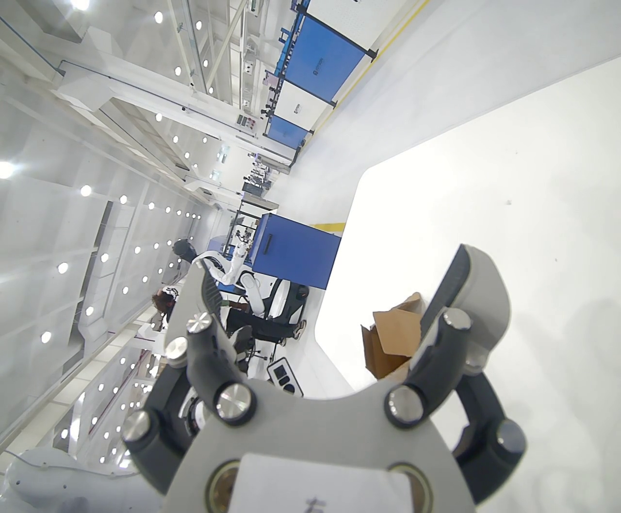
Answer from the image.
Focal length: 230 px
The point at (207, 465) is how far from the point at (156, 45)? (Unit: cm)
Answer:
590 cm
Give the depth of the point at (99, 446) relative to the camera. (Unit: cm)
Answer:
409 cm
what is distance of the point at (155, 128) to the camera
(Unit: cm)
Answer:
460 cm
What's the camera depth reading for the point at (119, 31)? (Unit: cm)
Answer:
301 cm
Find which of the point at (344, 69) and the point at (207, 465) lies farther from the camera.
Answer:
the point at (344, 69)
Is the point at (156, 45) at less than 250 cm from the camera? (yes/no)
Answer:
no
Need depth of the point at (348, 90) from the camera. (Unit: cm)
Answer:
387 cm
